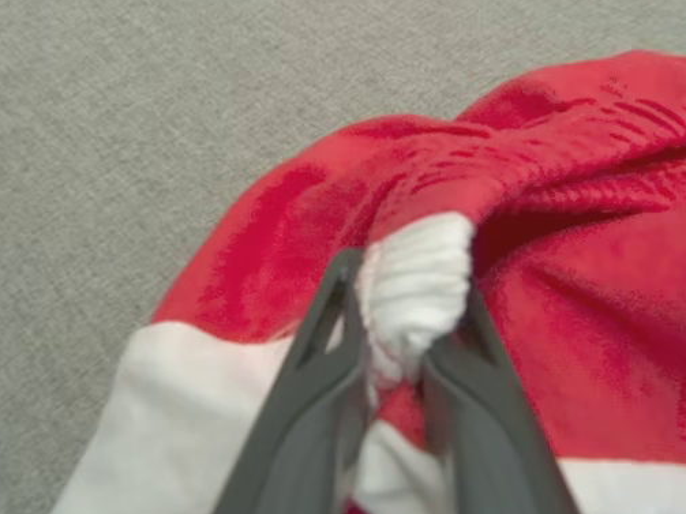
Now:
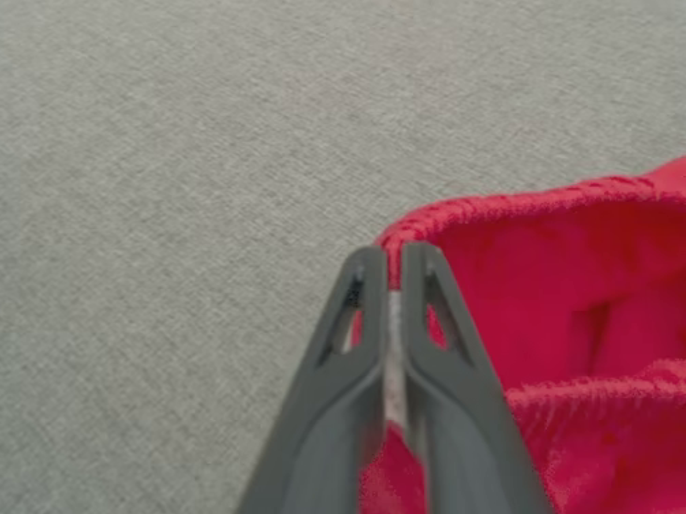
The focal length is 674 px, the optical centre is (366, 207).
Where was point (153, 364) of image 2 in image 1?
[112, 327]
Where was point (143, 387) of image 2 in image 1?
[98, 352]
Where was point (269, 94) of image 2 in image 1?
[280, 42]
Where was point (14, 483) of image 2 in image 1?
out of view
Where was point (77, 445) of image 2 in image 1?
[14, 406]
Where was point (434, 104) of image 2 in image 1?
[460, 81]
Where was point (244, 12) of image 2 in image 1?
out of view
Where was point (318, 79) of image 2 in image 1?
[336, 34]
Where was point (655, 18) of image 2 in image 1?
out of view
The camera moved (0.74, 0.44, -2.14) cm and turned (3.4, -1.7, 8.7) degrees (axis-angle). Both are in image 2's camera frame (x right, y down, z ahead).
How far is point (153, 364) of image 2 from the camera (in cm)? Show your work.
Match in image 1: (112, 327)
Lens distortion: small
Without the rotation = (112, 327) rotated by (-3.4, 1.7, -8.7) degrees = (155, 403)
Parallax in y = 403 - 364 = 39 px
Pixels from centre = 403 - 207 = 196 px
Depth = (focal length · move down - pixels from centre · move ahead) / parallax = (674 · 0.44 - 196 · (-2.14)) / 39 = (296.56 - (-419.44)) / 39 = 716 / 39 = 18.4 cm
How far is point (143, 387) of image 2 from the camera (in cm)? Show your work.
Match in image 1: (98, 352)
Lens distortion: small
Without the rotation = (98, 352) rotated by (-3.4, 1.7, -8.7) degrees = (145, 430)
Parallax in y = 430 - 387 = 43 px
Pixels from centre = 430 - 207 = 223 px
Depth = (focal length · move down - pixels from centre · move ahead) / parallax = (674 · 0.44 - 223 · (-2.14)) / 43 = (296.56 - (-477.22)) / 43 = 773.78 / 43 = 18.0 cm
